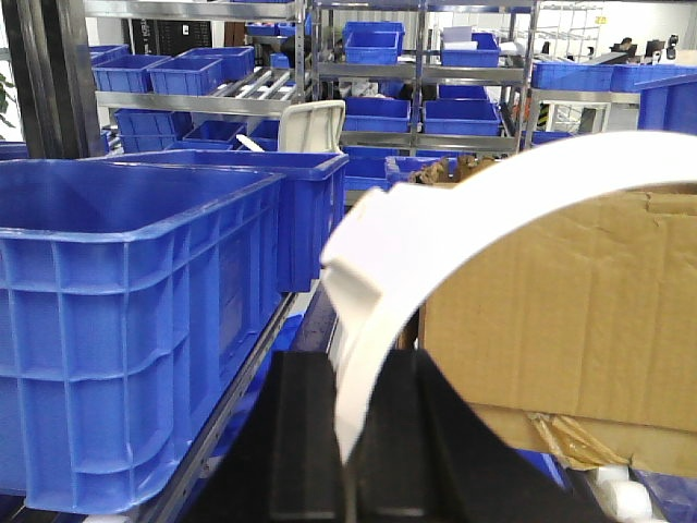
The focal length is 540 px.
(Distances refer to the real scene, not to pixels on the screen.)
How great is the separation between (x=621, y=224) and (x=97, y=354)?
323mm

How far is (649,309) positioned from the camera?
354 millimetres

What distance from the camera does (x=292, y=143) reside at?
2165 millimetres

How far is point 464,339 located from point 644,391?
12.1 centimetres

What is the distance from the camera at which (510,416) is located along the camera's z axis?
391 mm

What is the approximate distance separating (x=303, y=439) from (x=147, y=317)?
0.24 meters

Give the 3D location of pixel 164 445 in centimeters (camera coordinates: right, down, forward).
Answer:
(-11.5, 12.4, 33.4)

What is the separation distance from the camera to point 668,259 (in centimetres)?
34.7

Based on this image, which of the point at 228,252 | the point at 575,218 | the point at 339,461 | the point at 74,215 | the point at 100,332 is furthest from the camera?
the point at 74,215

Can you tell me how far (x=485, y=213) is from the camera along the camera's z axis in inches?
3.61

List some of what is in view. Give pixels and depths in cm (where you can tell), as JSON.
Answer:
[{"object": "PVC pipe", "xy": [248, 142]}, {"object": "cardboard box", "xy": [566, 316], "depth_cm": 36.5}]

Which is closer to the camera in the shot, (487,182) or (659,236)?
(487,182)

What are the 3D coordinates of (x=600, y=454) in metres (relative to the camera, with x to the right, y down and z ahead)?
(0.177, 0.149, 0.385)

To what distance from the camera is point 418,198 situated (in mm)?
99

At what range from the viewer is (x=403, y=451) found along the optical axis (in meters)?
0.09

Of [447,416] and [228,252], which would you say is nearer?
[447,416]

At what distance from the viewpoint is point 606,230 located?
353 mm

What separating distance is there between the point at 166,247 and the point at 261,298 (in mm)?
291
